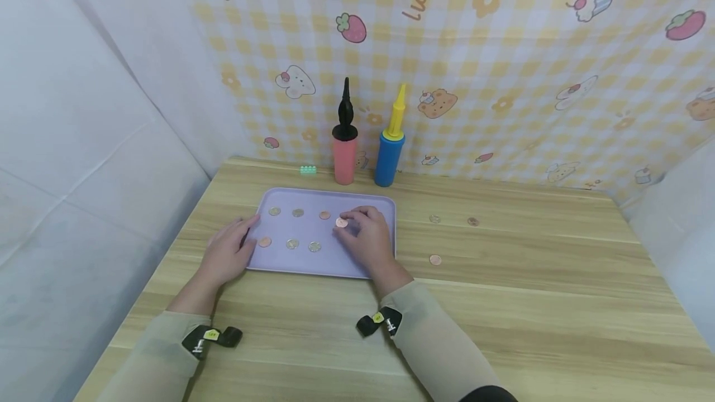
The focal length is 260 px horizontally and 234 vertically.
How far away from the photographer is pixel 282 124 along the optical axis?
1.881 feet

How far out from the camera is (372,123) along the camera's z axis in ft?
1.791

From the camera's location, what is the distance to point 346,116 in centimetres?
49.2

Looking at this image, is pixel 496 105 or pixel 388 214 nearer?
pixel 496 105

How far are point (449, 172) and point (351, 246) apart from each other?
351mm

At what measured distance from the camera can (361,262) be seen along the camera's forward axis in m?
0.478

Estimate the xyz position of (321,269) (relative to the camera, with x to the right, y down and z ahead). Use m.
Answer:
(-0.078, 0.149, 0.508)

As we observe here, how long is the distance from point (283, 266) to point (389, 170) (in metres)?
0.326

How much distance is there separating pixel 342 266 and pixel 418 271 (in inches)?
5.94

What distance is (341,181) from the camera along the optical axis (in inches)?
25.08

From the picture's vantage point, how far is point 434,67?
1.335 ft

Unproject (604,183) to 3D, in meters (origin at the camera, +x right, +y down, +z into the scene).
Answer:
(0.628, -0.049, 0.670)

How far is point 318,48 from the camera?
0.418 m

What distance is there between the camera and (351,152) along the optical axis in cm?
56.3

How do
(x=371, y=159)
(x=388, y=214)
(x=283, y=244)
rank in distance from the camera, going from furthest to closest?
1. (x=371, y=159)
2. (x=388, y=214)
3. (x=283, y=244)

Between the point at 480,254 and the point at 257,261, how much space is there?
1.494ft

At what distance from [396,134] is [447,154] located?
157 millimetres

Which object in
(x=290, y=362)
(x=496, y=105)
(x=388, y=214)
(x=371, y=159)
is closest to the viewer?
(x=290, y=362)

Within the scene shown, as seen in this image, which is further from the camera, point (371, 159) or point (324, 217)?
point (371, 159)

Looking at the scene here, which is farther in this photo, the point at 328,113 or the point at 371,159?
the point at 371,159

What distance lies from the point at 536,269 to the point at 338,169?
0.479 meters

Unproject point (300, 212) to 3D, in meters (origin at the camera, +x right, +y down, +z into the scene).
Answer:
(-0.137, 0.028, 0.584)

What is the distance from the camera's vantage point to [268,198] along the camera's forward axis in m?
0.596
